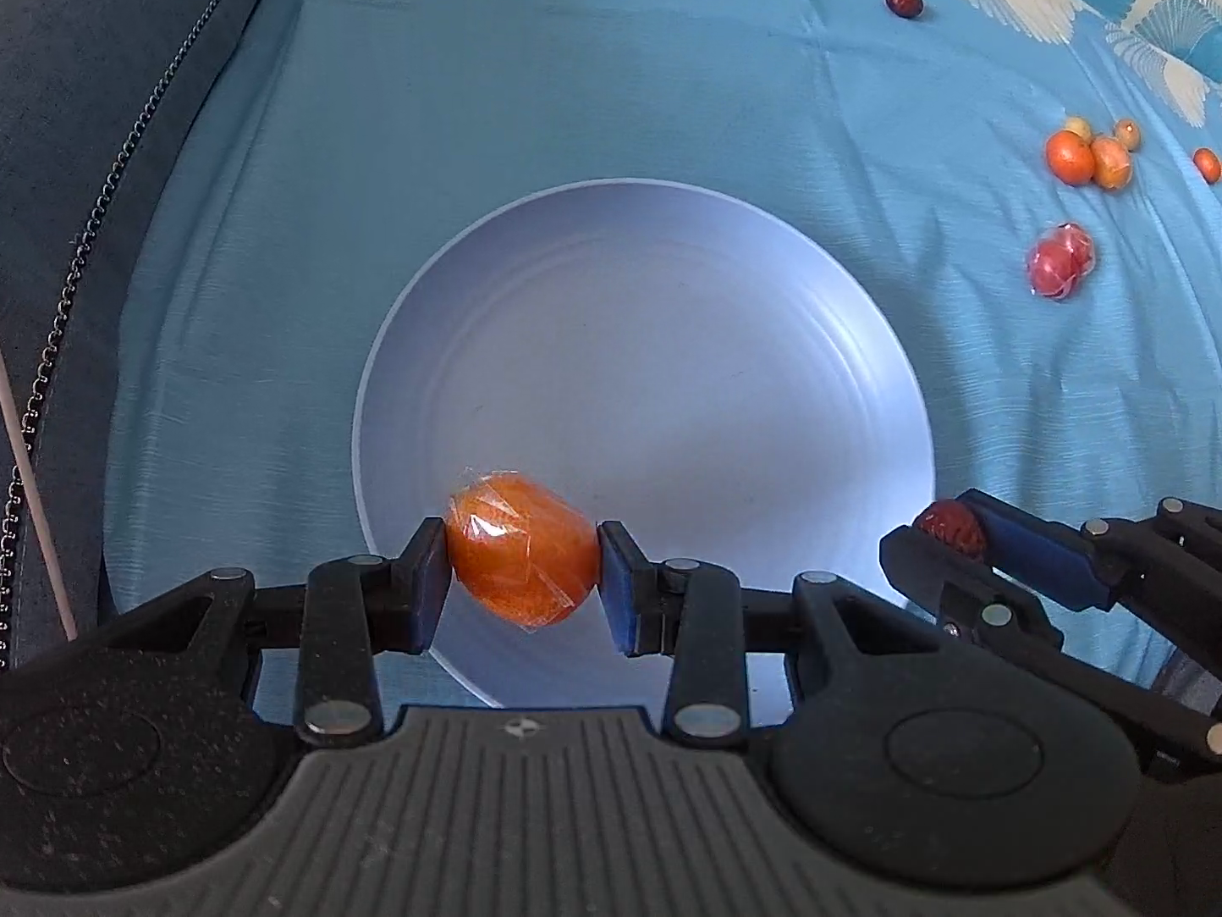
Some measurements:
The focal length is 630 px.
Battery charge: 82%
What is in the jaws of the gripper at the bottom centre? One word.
Fruit
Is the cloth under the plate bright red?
No, it's blue.
Does a 0.02 m opening suffice to grasp the plastic-wrapped orange fruit at [524, 558] across its width?
no
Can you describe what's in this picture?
A black gripper holds a plastic-wrapped orange fruit over a pale round plate on a blue cloth, with a second gripper holding a small dark red item and more small fruits off to the right.
Which is closer: the plastic-wrapped orange fruit at [524, 558], the pale blue plate at [671, 342]?
the plastic-wrapped orange fruit
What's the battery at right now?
82%
